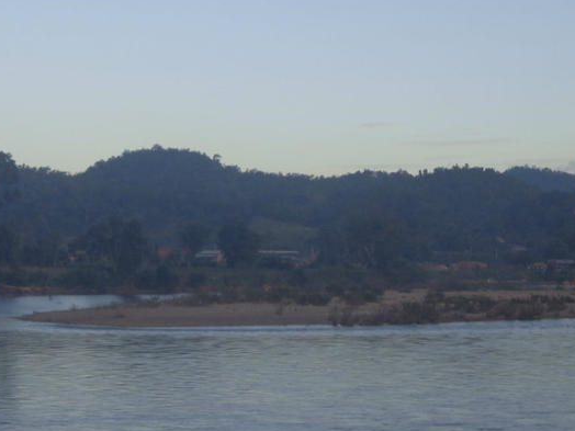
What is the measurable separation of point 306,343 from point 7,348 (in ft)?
52.4

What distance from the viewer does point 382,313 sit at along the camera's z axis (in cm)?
6891

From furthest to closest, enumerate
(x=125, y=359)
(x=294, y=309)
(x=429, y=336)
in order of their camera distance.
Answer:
(x=294, y=309) > (x=429, y=336) > (x=125, y=359)

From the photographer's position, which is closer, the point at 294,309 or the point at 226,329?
the point at 226,329

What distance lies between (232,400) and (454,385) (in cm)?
828

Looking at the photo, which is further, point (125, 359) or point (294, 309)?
point (294, 309)

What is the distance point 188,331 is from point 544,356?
25.6 metres

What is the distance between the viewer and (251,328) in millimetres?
65013

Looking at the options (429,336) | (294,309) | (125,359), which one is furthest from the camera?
(294,309)

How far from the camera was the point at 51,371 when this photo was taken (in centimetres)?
4142

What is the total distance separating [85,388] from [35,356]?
1294cm

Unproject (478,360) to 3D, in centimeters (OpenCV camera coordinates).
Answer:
(826, 627, 4378)

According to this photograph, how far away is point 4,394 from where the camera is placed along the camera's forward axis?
34.4m

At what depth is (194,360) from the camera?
149 ft

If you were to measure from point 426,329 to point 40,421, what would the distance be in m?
37.2

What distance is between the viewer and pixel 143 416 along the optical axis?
96.5ft

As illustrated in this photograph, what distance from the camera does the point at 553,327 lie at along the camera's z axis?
63.2 m

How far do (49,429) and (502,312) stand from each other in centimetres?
4876

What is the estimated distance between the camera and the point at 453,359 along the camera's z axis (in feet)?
145

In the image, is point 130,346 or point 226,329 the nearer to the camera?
point 130,346

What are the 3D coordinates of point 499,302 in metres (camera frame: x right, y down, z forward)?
(16.19, 6.64, 77.47)

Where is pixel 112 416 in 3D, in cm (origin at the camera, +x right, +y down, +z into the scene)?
(-519, 596, 2945)

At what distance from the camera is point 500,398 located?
32668mm
